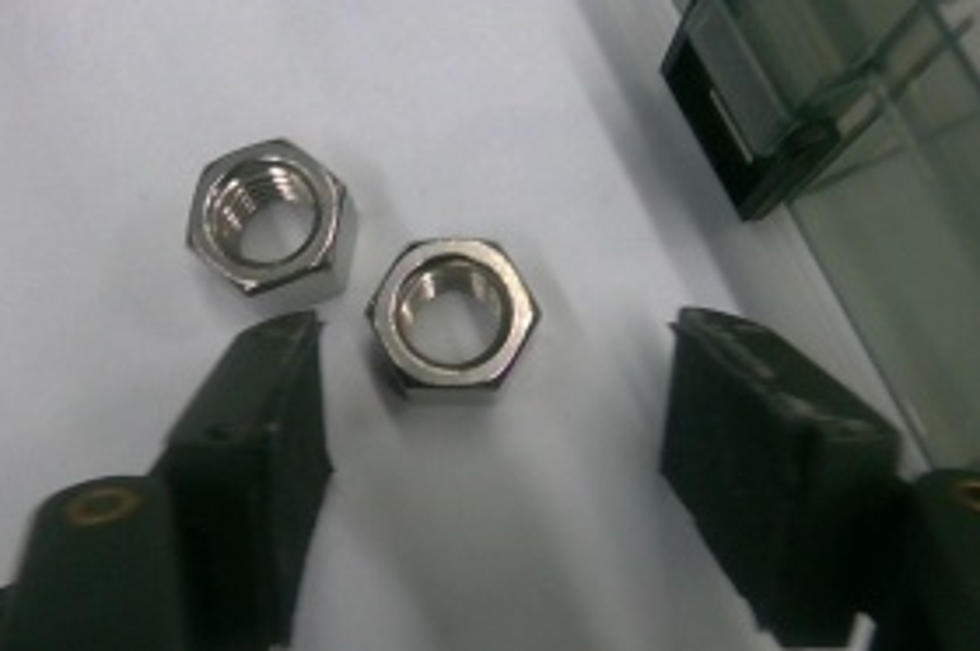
the nut seen at (456, 264) broader than 1.1 centimetres
1. Yes 2. No
Answer:
1
